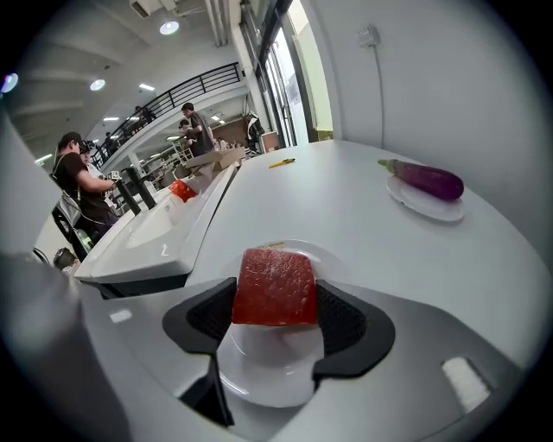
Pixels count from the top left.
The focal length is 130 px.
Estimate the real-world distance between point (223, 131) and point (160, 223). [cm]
It comes to 447.4 cm.

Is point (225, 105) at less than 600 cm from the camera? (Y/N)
Y

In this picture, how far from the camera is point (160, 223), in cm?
It's about 36.0 cm away.

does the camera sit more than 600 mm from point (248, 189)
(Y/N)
N

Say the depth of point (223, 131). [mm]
The camera is 3609 mm from point (223, 131).

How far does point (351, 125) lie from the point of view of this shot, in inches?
Point (351, 125) sits about 22.8 in away.

